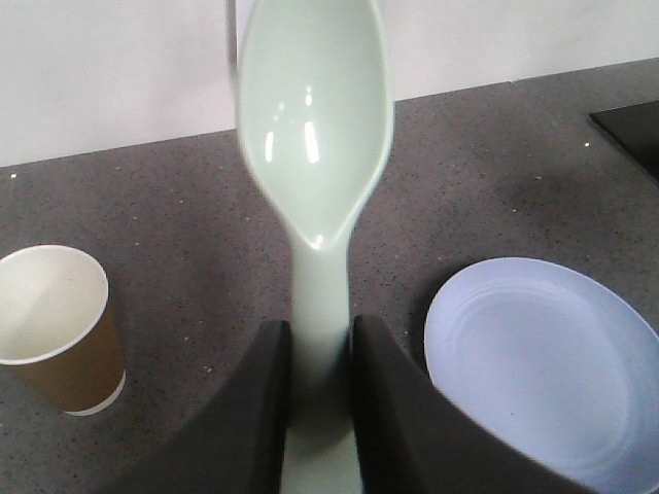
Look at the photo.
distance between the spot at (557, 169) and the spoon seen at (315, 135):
24.4 inches.
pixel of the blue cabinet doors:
Not visible.
